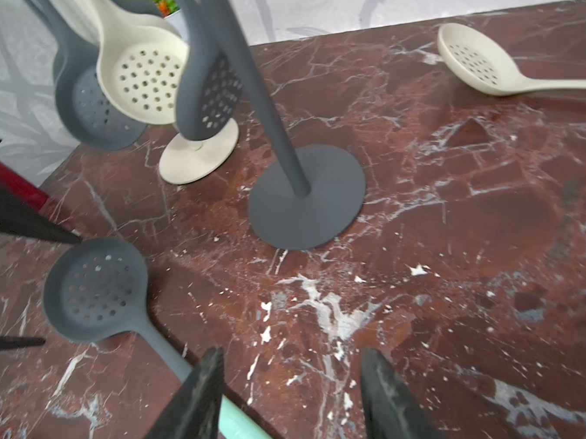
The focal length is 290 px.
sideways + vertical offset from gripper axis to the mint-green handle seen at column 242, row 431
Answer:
left: 3.5 centimetres / down: 15.5 centimetres
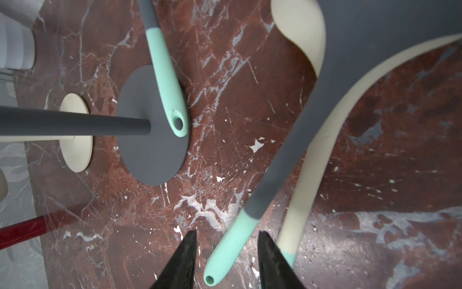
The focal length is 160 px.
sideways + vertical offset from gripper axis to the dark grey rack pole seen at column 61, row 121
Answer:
left: 13.2 centimetres / up: 4.6 centimetres
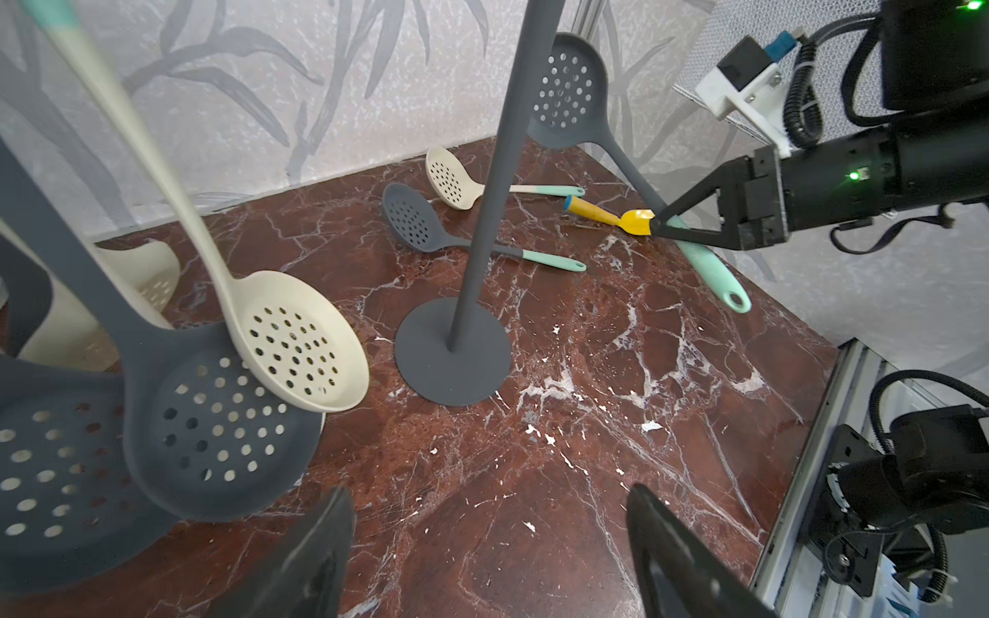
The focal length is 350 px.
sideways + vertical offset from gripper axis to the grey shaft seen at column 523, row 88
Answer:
right: 1.8 centimetres / up: 10.3 centimetres
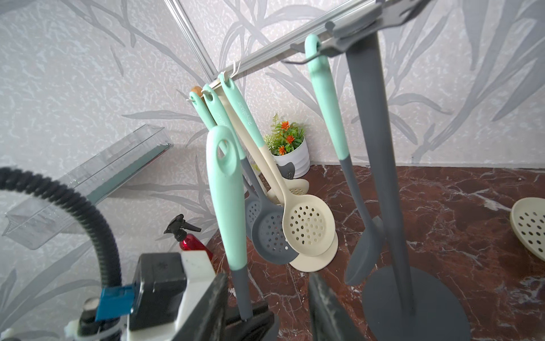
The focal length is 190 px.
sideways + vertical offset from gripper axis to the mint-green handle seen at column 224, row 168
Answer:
left: 2.4 centimetres / up: 4.1 centimetres
